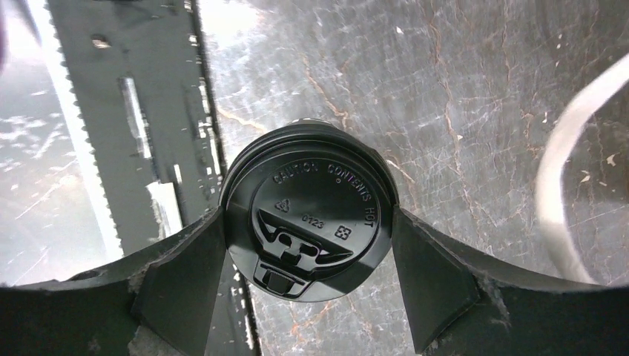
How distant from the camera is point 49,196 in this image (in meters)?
0.304

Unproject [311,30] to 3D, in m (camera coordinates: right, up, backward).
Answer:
(-0.001, 0.121, -0.261)

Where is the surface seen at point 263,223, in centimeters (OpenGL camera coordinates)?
(-2.3, -2.0, -14.7)

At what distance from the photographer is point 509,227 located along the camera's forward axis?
0.311 m

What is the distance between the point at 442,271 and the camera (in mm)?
90

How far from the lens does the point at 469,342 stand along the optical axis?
2.96 inches

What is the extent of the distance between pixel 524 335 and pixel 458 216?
271mm

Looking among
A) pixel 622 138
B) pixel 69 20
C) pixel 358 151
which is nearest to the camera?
pixel 358 151

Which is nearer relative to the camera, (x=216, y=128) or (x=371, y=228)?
(x=371, y=228)

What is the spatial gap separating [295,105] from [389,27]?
0.100 metres

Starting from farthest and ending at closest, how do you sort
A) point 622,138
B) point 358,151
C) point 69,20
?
point 622,138 → point 69,20 → point 358,151

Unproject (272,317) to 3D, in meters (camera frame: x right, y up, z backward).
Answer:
(-0.044, -0.151, -0.348)

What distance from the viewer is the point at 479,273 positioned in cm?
7.5

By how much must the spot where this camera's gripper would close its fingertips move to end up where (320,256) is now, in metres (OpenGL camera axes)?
(0.005, -0.020, -0.004)

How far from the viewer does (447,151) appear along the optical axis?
0.950 feet

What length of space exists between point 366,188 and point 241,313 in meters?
0.268

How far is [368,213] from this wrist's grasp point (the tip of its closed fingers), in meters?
0.027

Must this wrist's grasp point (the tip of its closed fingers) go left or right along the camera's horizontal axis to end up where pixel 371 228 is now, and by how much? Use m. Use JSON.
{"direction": "right", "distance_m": 0.029}

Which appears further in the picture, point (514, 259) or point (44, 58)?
point (514, 259)

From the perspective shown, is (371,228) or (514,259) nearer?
(371,228)

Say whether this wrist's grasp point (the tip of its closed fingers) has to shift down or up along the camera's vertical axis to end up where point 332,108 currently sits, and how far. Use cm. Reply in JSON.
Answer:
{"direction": "up", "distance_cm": 7.8}

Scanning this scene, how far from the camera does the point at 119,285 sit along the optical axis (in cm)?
6.5

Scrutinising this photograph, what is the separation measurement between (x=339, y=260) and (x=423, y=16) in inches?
8.37

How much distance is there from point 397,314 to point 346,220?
246mm

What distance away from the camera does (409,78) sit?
0.890 feet

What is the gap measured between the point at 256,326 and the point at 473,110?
31.2 cm

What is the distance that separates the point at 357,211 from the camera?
0.146 meters
